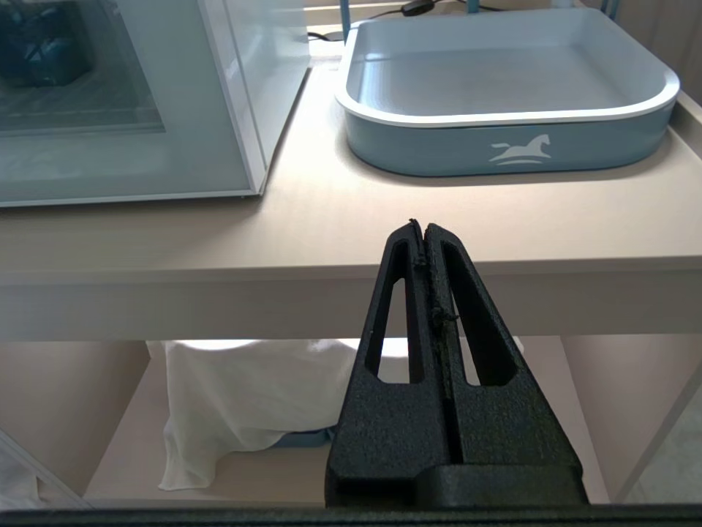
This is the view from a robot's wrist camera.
depth at the spot at x=244, y=110 (centimeters) = 41.0
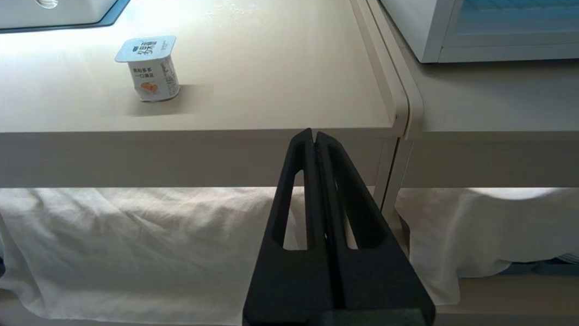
depth at the spot at x=234, y=66 (centimeters) = 49.0
